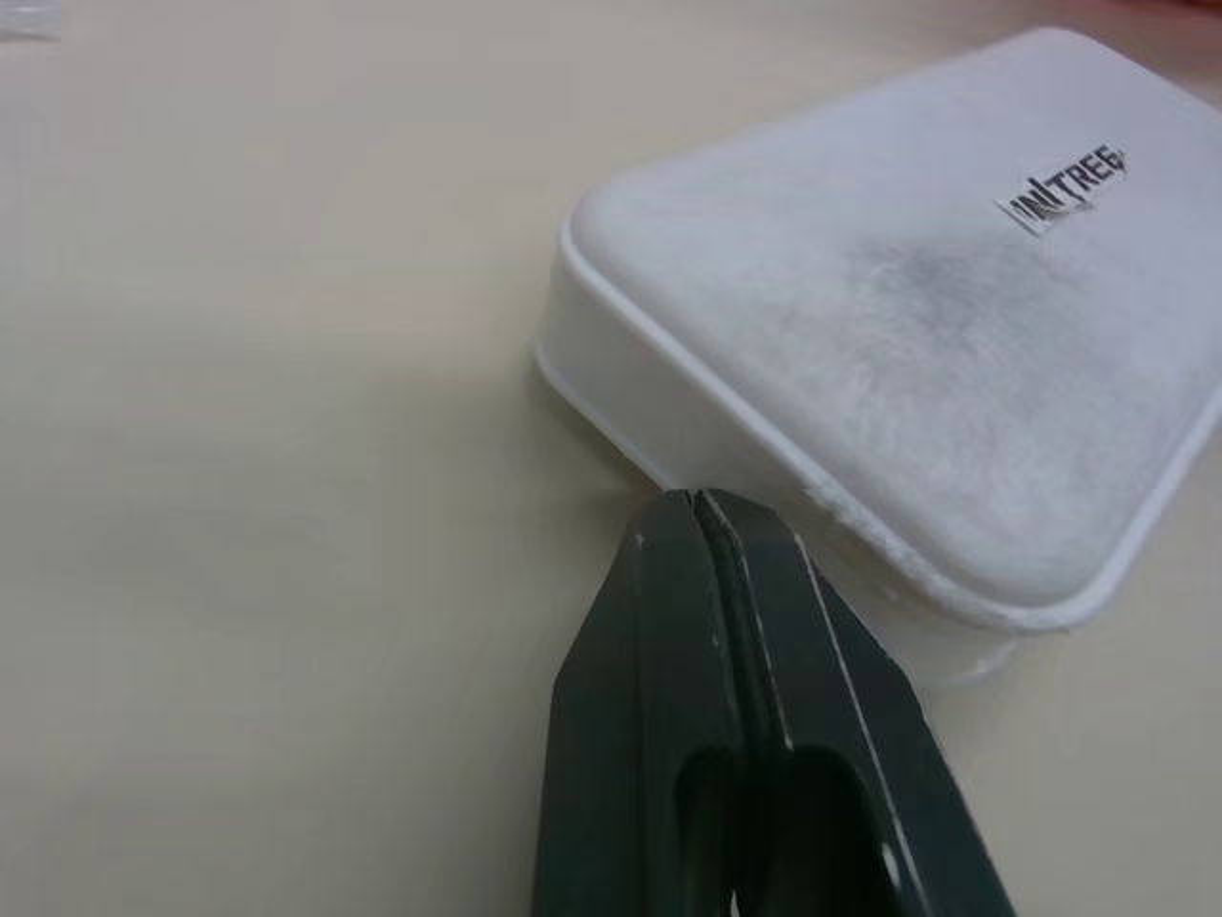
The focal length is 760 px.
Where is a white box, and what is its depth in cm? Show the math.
Position in the image: (913, 314)
Opposite edges: (730, 139), (1178, 481)
Apparent size = sqrt((1178 - 730)^2 + (481 - 139)^2) = 564 px
Actual size ≈ 8.0 cm
Depth = focal length * actual size / apparent size = 760 * 8.0 / 564 = 10.8 cm
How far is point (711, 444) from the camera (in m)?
0.093
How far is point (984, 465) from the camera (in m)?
0.089
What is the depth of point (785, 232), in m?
0.106
